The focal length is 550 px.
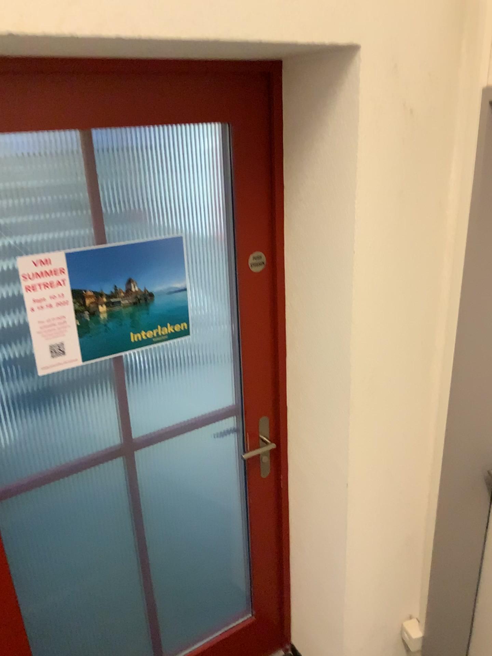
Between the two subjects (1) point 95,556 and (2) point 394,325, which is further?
(1) point 95,556

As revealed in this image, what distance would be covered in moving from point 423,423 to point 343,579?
56 centimetres

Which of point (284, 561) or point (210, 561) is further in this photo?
point (284, 561)

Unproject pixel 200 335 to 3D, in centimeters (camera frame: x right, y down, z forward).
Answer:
(-15, 5, 180)

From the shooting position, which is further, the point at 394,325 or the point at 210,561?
the point at 210,561

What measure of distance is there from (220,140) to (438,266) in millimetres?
681

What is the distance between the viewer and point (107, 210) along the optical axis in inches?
88.8

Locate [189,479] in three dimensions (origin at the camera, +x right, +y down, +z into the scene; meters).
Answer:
(-0.17, 0.50, 1.72)

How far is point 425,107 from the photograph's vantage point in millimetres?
1313

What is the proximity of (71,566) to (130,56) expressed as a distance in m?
1.34

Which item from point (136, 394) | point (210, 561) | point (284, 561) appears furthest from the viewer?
point (136, 394)

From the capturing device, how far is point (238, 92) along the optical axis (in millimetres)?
1396

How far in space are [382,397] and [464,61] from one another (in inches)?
34.9

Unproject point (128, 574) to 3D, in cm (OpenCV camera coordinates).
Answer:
(-36, 77, 166)

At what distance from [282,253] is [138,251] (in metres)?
0.44

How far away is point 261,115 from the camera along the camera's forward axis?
144 centimetres

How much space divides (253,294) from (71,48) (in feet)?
2.64

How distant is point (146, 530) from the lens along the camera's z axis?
1667 millimetres

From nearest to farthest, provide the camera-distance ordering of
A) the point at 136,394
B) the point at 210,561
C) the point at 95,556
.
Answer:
the point at 95,556 → the point at 210,561 → the point at 136,394

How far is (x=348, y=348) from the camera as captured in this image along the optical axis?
1439 mm

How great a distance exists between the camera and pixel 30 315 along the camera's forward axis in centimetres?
130

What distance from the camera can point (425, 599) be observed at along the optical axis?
1815 millimetres

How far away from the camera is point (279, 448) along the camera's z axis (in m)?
1.84
